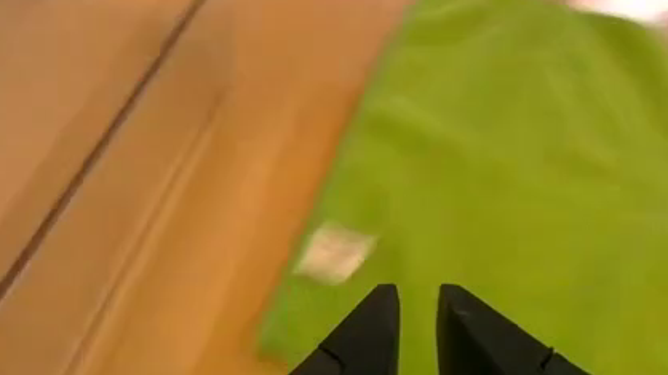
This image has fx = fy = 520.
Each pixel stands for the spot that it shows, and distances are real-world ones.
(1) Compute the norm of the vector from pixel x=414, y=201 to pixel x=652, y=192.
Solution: roughly 0.15 m
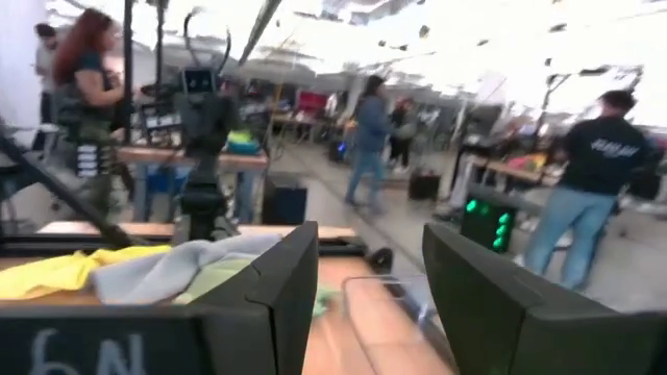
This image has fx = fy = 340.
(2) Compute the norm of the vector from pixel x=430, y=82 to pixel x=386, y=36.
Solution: roughly 0.62 m
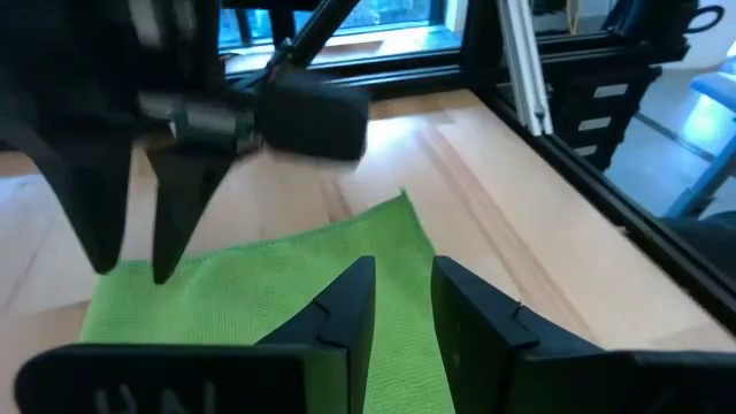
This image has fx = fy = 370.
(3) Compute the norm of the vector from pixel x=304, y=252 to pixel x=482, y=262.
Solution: roughly 0.11 m
